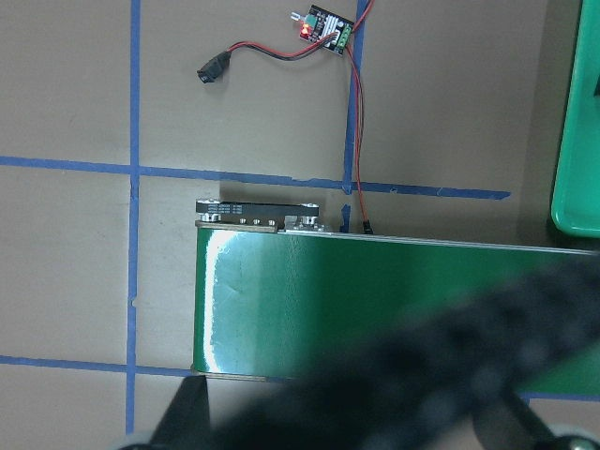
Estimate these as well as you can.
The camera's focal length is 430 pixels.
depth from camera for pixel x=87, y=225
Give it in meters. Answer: I'd say 0.498 m.
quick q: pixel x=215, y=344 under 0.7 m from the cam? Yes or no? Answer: Yes
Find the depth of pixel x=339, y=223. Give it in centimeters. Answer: Roughly 49.8 cm from the viewpoint.
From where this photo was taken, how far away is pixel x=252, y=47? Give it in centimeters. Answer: That's 46.9 cm.
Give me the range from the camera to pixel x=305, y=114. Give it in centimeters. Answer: 48.1 cm from the camera.
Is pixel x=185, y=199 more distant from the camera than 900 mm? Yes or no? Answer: No
